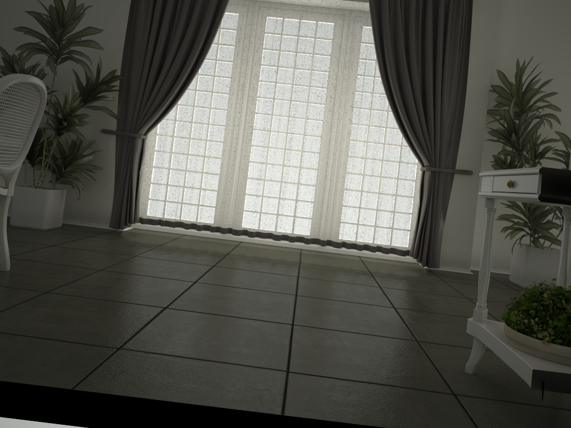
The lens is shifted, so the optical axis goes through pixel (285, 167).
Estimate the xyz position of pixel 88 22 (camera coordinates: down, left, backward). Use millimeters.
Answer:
(-1464, 1983, -4952)

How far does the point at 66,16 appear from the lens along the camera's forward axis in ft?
13.8

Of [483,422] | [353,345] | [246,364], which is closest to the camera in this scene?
[483,422]

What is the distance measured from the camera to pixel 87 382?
148 centimetres

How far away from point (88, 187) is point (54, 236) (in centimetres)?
94

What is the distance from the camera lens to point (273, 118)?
15.7 ft

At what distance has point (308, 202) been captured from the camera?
15.6ft

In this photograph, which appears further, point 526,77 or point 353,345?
point 526,77

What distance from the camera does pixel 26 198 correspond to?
4.31 metres

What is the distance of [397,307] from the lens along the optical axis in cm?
292

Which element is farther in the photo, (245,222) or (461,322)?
(245,222)

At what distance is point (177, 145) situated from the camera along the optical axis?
4.84 metres

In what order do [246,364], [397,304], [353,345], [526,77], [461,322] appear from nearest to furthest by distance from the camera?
[246,364] → [353,345] → [461,322] → [397,304] → [526,77]

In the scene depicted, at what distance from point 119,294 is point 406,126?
9.65ft

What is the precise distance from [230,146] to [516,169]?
12.1 ft

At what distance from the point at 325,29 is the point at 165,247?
2533 millimetres

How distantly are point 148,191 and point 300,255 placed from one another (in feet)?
5.24

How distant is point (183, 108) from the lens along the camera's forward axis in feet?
15.9

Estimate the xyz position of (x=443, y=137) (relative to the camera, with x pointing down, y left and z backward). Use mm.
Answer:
(-275, -1443, -4493)

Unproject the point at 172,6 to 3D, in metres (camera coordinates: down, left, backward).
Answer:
(-1.52, 1.07, -4.66)

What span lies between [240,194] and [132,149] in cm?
108

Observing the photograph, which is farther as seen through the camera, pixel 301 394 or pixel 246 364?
pixel 246 364

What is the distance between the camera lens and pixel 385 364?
1.93 metres
